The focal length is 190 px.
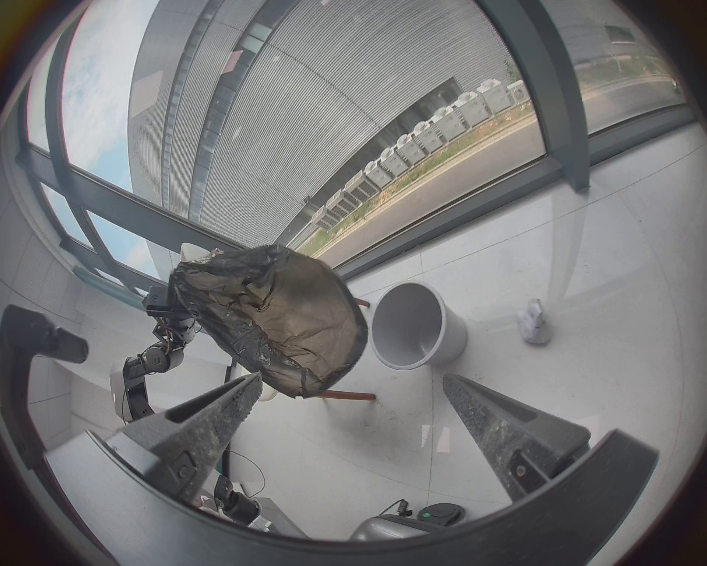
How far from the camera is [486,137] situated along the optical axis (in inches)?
18.05

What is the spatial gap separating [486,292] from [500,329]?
0.12 m

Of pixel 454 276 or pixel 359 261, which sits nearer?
pixel 454 276

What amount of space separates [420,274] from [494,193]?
1.351ft

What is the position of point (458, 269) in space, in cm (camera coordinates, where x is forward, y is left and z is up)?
(61.9, -36.8, 5.0)

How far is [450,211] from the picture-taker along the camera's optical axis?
25.87 inches

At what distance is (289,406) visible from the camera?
42.64 inches

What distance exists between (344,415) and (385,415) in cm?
23.4

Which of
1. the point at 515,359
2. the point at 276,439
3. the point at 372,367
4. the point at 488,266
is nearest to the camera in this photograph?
the point at 515,359

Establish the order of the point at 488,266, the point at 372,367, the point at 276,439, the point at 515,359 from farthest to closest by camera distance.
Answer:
the point at 276,439 → the point at 372,367 → the point at 488,266 → the point at 515,359

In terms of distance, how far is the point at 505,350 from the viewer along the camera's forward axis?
418 mm

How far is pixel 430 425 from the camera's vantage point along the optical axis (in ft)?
1.59

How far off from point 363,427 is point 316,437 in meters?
0.35

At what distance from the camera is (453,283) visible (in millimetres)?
616

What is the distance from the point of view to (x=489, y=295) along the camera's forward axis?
506mm

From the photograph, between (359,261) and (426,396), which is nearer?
(426,396)

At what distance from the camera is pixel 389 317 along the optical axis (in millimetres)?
524

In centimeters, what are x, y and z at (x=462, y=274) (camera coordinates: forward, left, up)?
(60.0, -37.5, 3.4)

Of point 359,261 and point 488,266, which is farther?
point 359,261

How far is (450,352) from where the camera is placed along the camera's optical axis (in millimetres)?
436

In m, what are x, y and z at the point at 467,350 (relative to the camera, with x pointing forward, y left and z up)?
(0.505, -0.343, -0.197)

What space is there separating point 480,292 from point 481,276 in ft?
0.17

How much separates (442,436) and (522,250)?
605 mm
